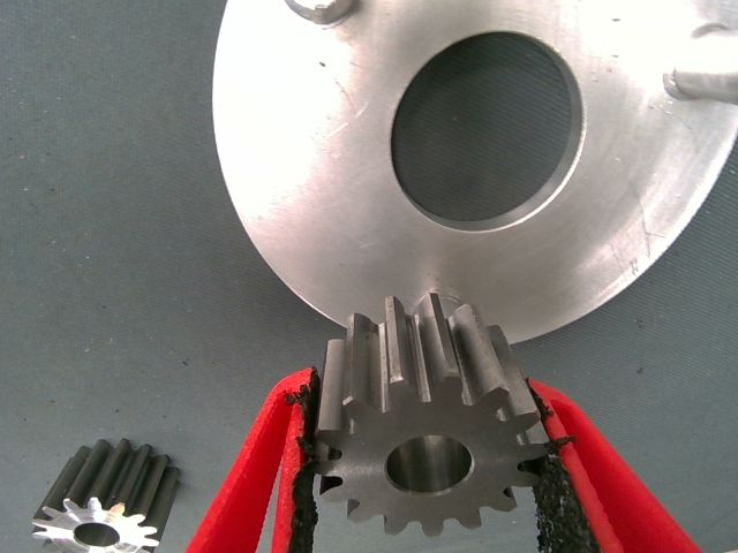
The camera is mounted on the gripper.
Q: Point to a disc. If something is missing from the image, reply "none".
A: (x=322, y=173)
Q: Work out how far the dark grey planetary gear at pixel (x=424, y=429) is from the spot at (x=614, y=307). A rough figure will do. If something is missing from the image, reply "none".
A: 105 mm
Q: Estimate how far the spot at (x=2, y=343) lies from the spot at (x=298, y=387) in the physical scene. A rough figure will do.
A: 117 mm
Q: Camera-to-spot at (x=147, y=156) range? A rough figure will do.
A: 115 mm
